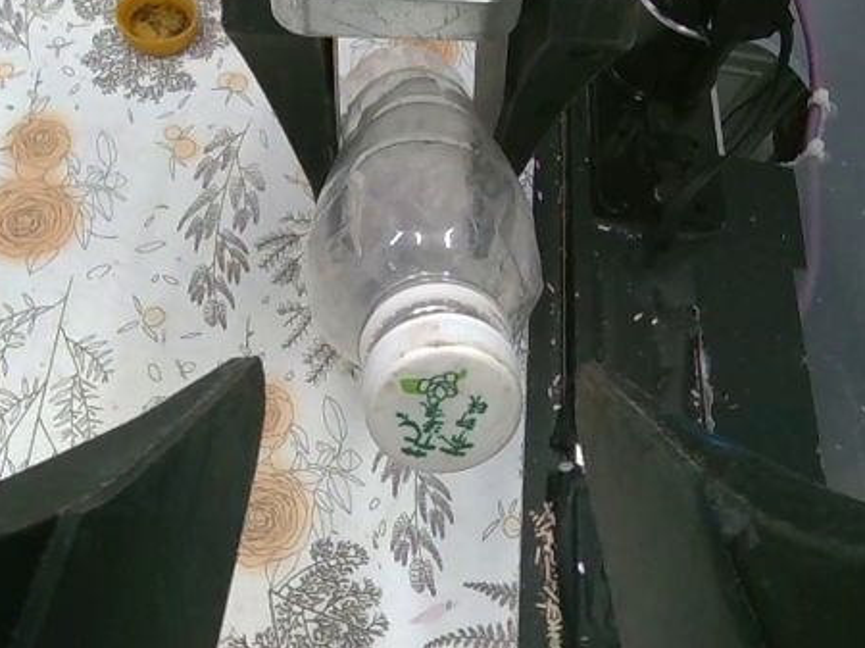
Q: Estimate from the photo: is the bottle @ x=423, y=260 within 10 millimeters of the gripper's fingertips in a straight line? Answer yes or no.
A: no
Q: i want the white cap @ x=439, y=375 where the bottle @ x=423, y=260 is. how far left/right, up/down and forward/back in camera terms? (Unit: millimetres) A rough figure will do.
A: 3 millimeters to the left, then 21 millimeters up, then 25 millimeters forward
